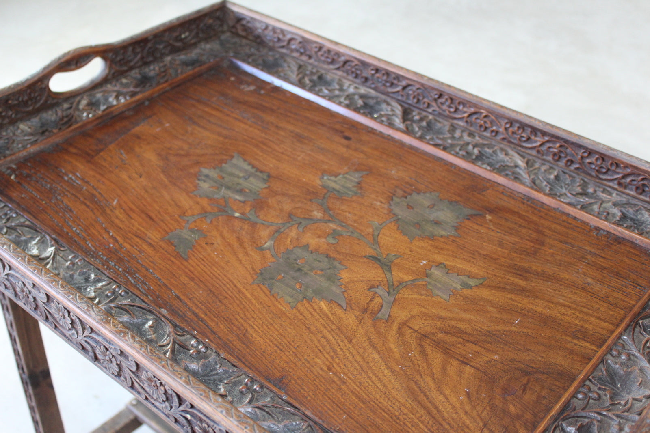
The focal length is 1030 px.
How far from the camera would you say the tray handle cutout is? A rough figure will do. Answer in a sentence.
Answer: In this image, the depth of the tray handle cutout is roughly 1575 mm.
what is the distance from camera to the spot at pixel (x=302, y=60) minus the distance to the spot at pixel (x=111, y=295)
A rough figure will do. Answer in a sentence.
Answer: The distance from the camera to the spot at pixel (x=302, y=60) exceeds that to the spot at pixel (x=111, y=295) by 265 mm.
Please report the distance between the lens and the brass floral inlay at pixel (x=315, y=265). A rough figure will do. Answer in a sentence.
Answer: The distance between the camera and the brass floral inlay at pixel (x=315, y=265) comes out to 797 mm.
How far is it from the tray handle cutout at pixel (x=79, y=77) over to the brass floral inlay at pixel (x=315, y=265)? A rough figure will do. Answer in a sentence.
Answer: The 3D distance between the tray handle cutout at pixel (x=79, y=77) and the brass floral inlay at pixel (x=315, y=265) comes to 897 mm.
